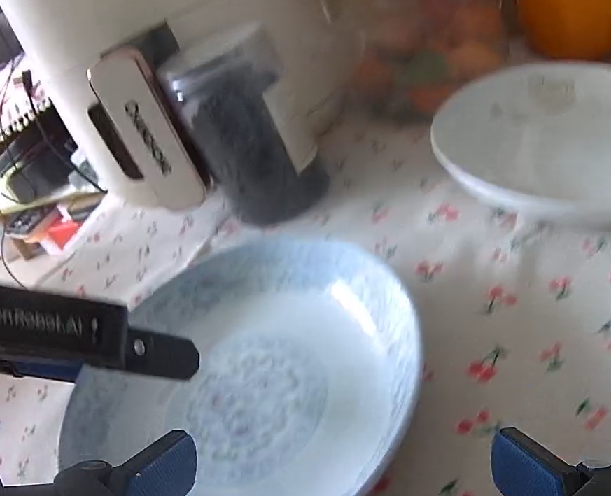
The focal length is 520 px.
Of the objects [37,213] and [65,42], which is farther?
[37,213]

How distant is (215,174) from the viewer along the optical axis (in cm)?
33.8

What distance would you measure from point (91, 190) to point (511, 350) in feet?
2.80

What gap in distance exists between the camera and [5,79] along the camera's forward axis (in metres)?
0.87

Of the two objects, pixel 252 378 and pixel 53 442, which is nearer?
pixel 252 378

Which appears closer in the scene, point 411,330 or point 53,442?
point 411,330

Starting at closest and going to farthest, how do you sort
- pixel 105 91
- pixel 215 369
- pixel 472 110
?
pixel 215 369 → pixel 105 91 → pixel 472 110

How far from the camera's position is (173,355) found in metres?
0.20

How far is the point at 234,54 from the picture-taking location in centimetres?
28.3

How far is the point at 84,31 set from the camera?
328mm

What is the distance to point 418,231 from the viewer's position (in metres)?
0.29

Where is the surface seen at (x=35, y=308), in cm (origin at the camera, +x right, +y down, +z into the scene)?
(-8.7, 1.7, 15.1)

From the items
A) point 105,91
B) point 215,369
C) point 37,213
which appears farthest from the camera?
point 37,213

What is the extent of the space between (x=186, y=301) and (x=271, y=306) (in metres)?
0.05

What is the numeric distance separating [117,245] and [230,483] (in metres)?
0.27

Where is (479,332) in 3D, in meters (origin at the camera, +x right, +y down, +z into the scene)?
(0.077, 0.036, 0.220)

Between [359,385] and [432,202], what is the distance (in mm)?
133

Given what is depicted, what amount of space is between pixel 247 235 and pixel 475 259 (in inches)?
6.20

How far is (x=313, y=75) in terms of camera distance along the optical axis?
38.5 centimetres

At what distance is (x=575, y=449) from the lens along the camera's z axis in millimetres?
163

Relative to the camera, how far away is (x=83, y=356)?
162 millimetres

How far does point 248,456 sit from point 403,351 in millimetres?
79

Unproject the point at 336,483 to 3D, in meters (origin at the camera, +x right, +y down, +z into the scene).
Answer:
(0.011, 0.088, 0.182)
